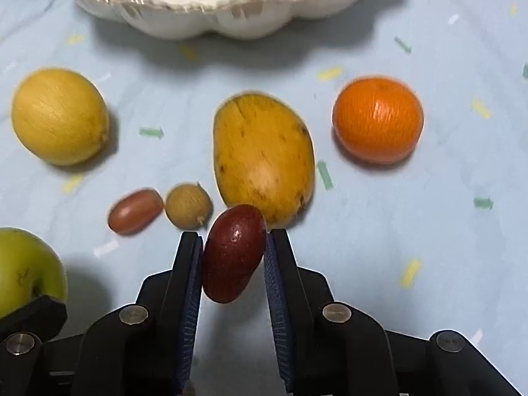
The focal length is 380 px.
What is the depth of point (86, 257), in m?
0.187
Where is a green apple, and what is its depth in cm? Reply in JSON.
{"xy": [6, 267], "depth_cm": 11.4}
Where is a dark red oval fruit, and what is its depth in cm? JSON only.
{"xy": [238, 236], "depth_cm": 11.5}
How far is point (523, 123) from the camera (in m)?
0.182
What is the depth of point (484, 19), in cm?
22.7
